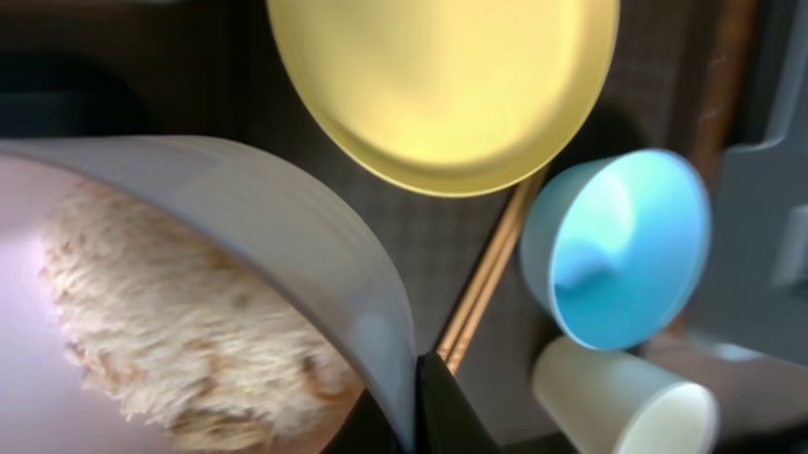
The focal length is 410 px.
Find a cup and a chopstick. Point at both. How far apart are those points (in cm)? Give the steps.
Cup: pixel (615, 237), depth ≈ 29.0 cm
Chopstick: pixel (470, 310), depth ≈ 26.1 cm
Offset across the image ≈ 11.7 cm
Depth offset = 29.0 − 26.1 = 2.9 cm
Straight-line distance = √(offset across the image² + depth offset²) = √(11.7² + 2.9²) = 12.1 cm
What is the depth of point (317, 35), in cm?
19.2
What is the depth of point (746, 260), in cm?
30.1
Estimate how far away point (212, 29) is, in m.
0.179
